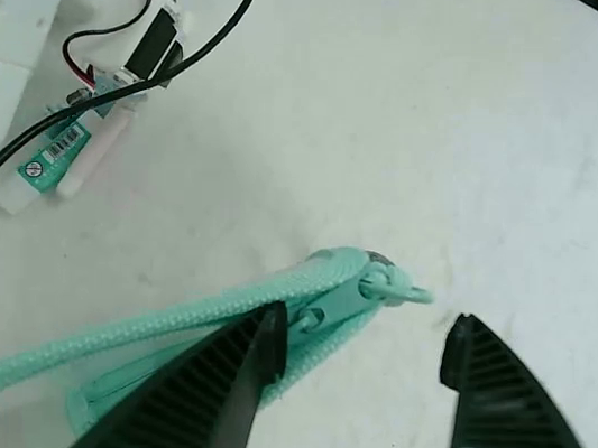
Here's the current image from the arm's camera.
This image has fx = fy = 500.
> Guess how far point (560,366) is from the lens. In cm, please.
31.5 centimeters
> the depth at point (576,53), in cm?
33.5 centimeters
> For this image, determine the depth of point (214,226). In cm, please.
31.2 centimeters
> From this vantage point, how far off is point (69,254), in cm?
30.6 centimeters
> How far does point (284,55) lie from the point of view of this shot, in cm?
32.5 centimeters
> i need the depth for point (505,7)
In cm, please.
33.6 centimeters
> Between point (560,366) and point (241,8), how far is it, in cm?
30.2 centimeters
